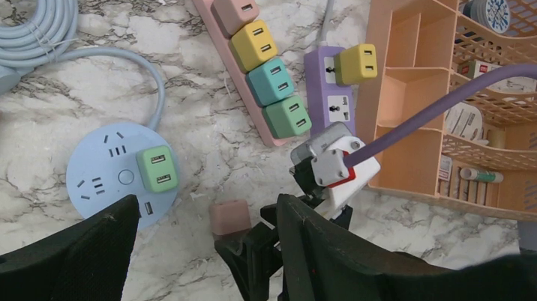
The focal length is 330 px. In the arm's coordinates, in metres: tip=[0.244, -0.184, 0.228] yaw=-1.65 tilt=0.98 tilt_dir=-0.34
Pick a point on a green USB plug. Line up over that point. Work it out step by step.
Green USB plug: at (157, 168)
Where the gripper would land: (152, 189)
Gap right in the picture ≈ 0.004 m
Gap up in the picture ≈ 0.019 m
Picture right, in the arm's axes = (cos(yaw), sin(yaw)) = (cos(-1.65), sin(-1.65)) = (-0.079, -0.997)
Picture up, in the arm's axes = (-sin(yaw), cos(yaw)) = (0.997, -0.079)
Move = gap right · picture right + gap up · picture up = 0.004 · (-0.079, -0.997) + 0.019 · (0.997, -0.079) = (0.019, -0.005) m
Goal = tip + move = (0.244, -0.184) + (0.019, -0.005) = (0.263, -0.189) m
Distance to move = √(0.019² + (-0.005)²) = 0.01965 m
Lined up to begin with (within 0.02 m)? 0.01965 < 0.02, so yes
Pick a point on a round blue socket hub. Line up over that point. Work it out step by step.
Round blue socket hub: at (102, 173)
Where the gripper would land: (152, 189)
Gap right in the picture ≈ -0.039 m
Gap up in the picture ≈ 0.015 m
Picture right, in the arm's axes = (cos(yaw), sin(yaw)) = (cos(-1.65), sin(-1.65)) = (-0.079, -0.997)
Picture up, in the arm's axes = (-sin(yaw), cos(yaw)) = (0.997, -0.079)
Move = gap right · picture right + gap up · picture up = -0.039 · (-0.079, -0.997) + 0.015 · (0.997, -0.079) = (0.018, 0.038) m
Goal = tip + move = (0.244, -0.184) + (0.018, 0.038) = (0.262, -0.146) m
Distance to move = √(0.018² + 0.038²) = 0.042 m
Lined up to begin with (within 0.02 m)? 0.042 ≥ 0.02, so no
